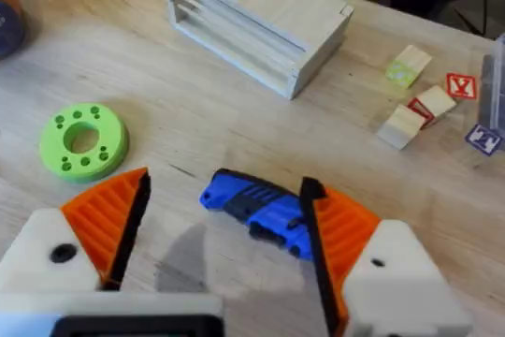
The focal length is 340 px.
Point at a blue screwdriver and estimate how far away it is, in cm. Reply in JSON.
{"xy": [259, 211], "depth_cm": 31.0}
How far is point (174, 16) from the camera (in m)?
0.42
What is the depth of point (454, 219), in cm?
33.9
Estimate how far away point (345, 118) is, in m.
0.38
